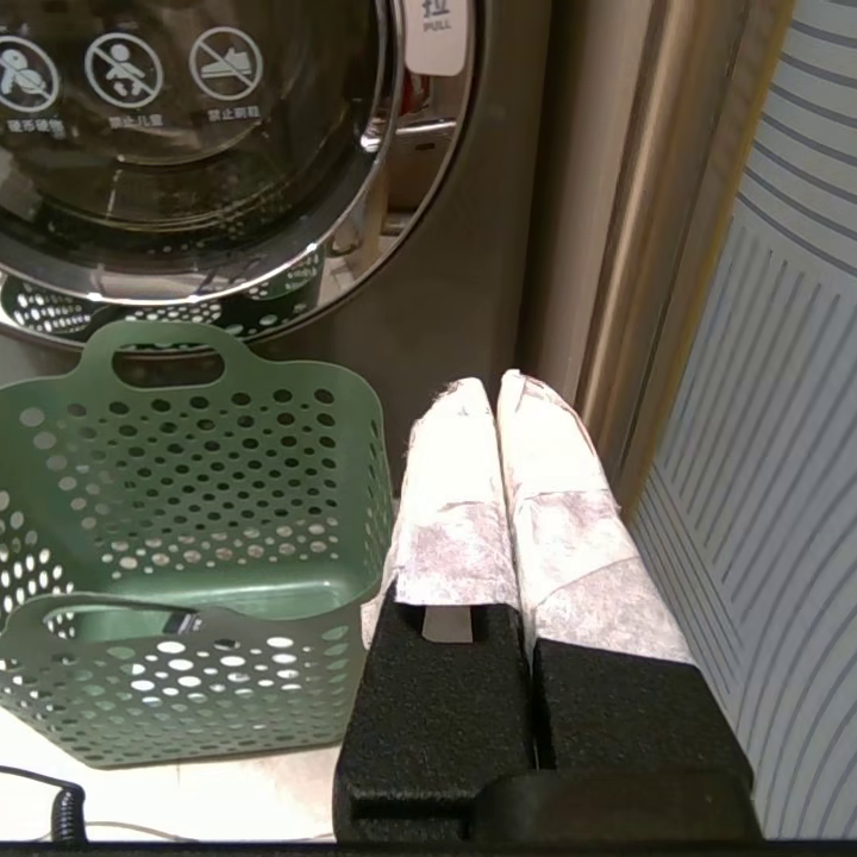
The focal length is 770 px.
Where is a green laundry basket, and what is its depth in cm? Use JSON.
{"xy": [133, 563], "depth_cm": 85.8}
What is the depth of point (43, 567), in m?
0.774
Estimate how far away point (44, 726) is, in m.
0.630
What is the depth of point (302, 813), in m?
0.722
